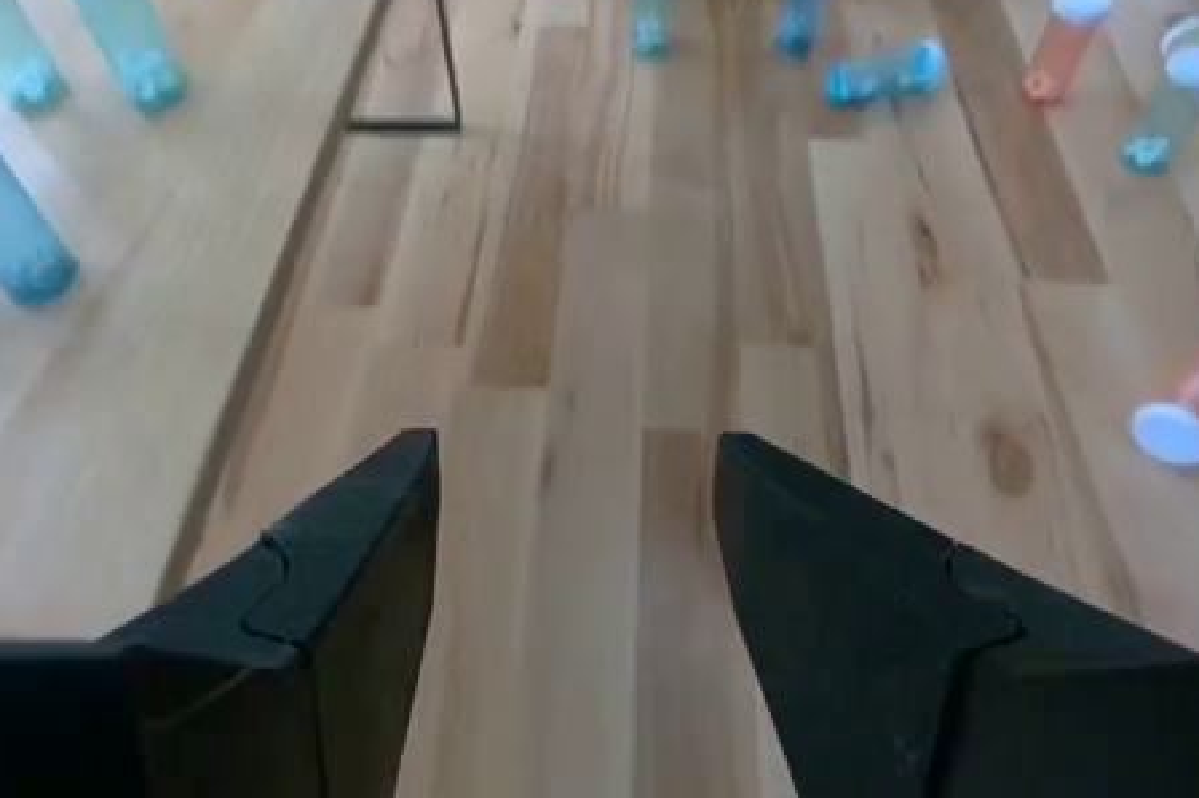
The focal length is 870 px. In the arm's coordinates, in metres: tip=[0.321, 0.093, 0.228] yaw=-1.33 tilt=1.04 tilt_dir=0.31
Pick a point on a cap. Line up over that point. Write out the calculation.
Cap: pixel (1170, 432)
Spot straight below the gripper: below the picture
Gap right in the picture ≈ 0.230 m
Gap up in the picture ≈ 0.130 m
Picture right, in the arm's axes = (cos(yaw), sin(yaw)) = (cos(-1.33), sin(-1.33)) = (0.238, -0.971)
Picture up, in the arm's axes = (-sin(yaw), cos(yaw)) = (0.971, 0.238)
Move = gap right × picture right + gap up × picture up = 0.230 × (0.238, -0.971) + 0.130 × (0.971, 0.238) = (0.181, -0.192) m
New position = tip + move = (0.321, 0.093) + (0.181, -0.192) = (0.502, -0.099) m
Distance to move = √(0.181² + (-0.192)²) = 0.264 m
Lined up before the move (within 0.02 m)? 0.264 ≥ 0.02, so no
